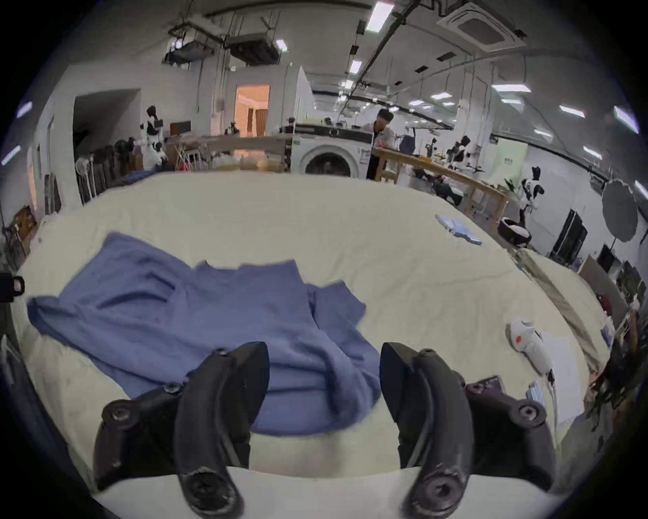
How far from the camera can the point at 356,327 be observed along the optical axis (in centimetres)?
23.7

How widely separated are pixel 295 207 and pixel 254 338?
389 mm

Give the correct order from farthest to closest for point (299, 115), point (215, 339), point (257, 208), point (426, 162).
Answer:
point (299, 115)
point (426, 162)
point (257, 208)
point (215, 339)

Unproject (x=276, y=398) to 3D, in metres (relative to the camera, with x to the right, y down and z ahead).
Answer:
(-0.048, 0.141, 0.158)

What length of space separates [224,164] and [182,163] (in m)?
2.785

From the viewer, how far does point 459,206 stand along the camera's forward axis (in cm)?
344.4

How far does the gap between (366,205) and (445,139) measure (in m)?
7.114

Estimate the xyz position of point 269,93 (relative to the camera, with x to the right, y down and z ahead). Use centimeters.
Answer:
(-164.9, -505.5, 425.0)

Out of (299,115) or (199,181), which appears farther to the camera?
(299,115)

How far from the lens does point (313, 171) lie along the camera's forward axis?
1.384m

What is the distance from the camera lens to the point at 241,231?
38.9 cm

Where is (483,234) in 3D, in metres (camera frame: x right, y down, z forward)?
(0.655, -0.104, 0.608)

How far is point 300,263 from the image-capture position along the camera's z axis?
1.076 feet

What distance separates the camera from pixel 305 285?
0.276m

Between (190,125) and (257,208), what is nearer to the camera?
(257,208)

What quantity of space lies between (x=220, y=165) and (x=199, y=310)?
201.3 cm

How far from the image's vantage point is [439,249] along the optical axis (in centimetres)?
43.3

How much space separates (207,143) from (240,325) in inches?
68.15

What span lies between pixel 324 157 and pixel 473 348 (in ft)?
4.731

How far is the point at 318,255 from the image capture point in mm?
349

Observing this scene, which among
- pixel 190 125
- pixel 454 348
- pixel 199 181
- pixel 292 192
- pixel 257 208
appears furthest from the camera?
pixel 190 125

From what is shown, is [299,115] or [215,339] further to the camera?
[299,115]

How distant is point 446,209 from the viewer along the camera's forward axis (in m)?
0.766
